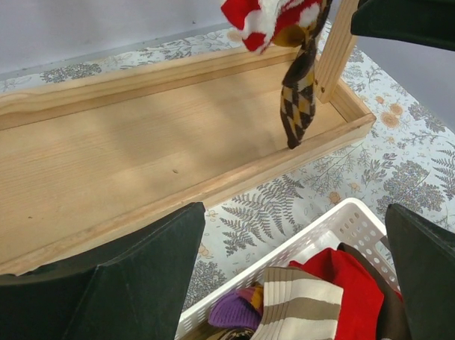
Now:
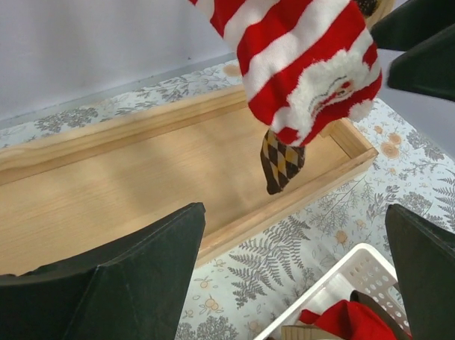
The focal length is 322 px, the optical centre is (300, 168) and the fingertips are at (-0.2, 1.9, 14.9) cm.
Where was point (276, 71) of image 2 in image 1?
out of view
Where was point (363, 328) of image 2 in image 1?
[345, 272]
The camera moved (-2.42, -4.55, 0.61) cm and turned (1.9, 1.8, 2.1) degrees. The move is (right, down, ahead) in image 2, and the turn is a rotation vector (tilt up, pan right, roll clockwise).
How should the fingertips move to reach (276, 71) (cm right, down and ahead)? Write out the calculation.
Same point in image 1: out of view, so can't triangulate
Depth: about 15.8 cm
Right of the camera = (x - centre x) * depth / focal length = (276 - 300) * 15.8 / 322 = -1.2 cm
Down from the camera = (y - centre y) * depth / focal length = (71 - 168) * 15.8 / 322 = -4.8 cm
From the fingertips = (right, down, depth) - fingertips = (-1.2, -4.8, 15.8) - (-0.2, 1.9, 14.9) = (-1.0, -6.7, 0.9) cm
If I closed now, would that point be between the fingertips? no
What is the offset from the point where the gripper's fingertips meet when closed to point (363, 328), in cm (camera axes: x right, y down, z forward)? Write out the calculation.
Same point in image 1: (345, 272)
Lens distortion: small
Corrected for the turn = (345, 272) rotated by (-1.9, -1.8, -2.1) degrees = (339, 282)
Shift in y = 282 - 328 = -46 px
Pixels from centre = 282 - 168 = 114 px
Depth = (focal length * move down - pixels from centre * move ahead) / shift = (322 * (-4.55) - 114 * 0.61) / (-46) = (-1465.1 - 69.54) / (-46) = -1534.64 / (-46) = 33.4 cm
Right of the camera: about 6.6 cm
Down from the camera: about 16.7 cm
From the fingertips = (right, down, depth) - fingertips = (6.6, 16.7, 33.4) - (-0.2, 1.9, 14.9) = (6.8, 14.8, 18.5) cm
If I closed now, would that point be between the fingertips? no
